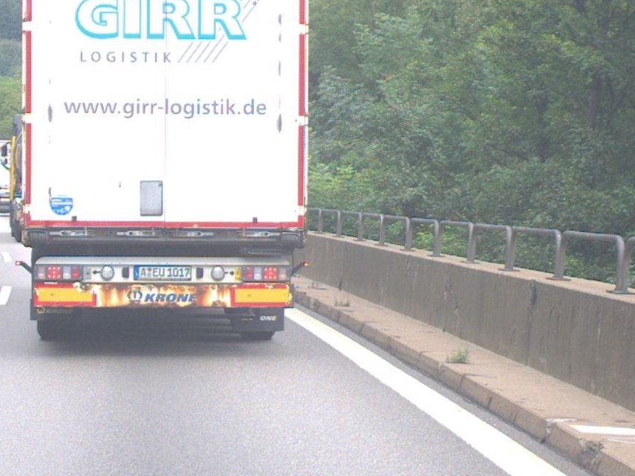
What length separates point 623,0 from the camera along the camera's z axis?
39.7m

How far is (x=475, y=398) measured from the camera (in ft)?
61.1

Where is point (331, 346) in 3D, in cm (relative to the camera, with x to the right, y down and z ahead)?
(14, 107, 2460)

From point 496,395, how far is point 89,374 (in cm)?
447

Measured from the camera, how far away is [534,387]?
1779cm

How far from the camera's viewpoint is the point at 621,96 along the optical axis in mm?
41494

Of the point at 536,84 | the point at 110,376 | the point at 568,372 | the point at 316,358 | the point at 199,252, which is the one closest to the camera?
the point at 568,372

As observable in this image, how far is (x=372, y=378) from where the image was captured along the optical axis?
20.4 m

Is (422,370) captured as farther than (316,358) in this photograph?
No

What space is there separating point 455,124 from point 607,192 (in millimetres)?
19098

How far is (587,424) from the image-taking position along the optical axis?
50.0 feet

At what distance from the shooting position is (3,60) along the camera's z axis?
21.2m

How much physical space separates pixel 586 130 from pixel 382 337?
20329mm

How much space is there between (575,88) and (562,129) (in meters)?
5.14

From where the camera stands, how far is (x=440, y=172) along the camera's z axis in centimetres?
5677

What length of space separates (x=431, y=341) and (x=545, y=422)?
7.33m

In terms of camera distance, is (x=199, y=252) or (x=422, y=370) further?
(x=199, y=252)

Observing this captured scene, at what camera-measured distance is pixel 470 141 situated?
5818 centimetres

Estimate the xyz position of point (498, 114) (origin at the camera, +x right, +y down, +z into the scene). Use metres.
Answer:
(3.75, -2.56, 51.68)

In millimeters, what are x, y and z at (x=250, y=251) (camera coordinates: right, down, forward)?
(-612, 119, 22777)

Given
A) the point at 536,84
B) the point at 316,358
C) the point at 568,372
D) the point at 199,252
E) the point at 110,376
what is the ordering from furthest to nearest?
the point at 536,84, the point at 199,252, the point at 316,358, the point at 110,376, the point at 568,372

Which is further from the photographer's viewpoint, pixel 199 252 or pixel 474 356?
pixel 199 252

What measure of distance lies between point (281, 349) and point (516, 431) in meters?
8.13
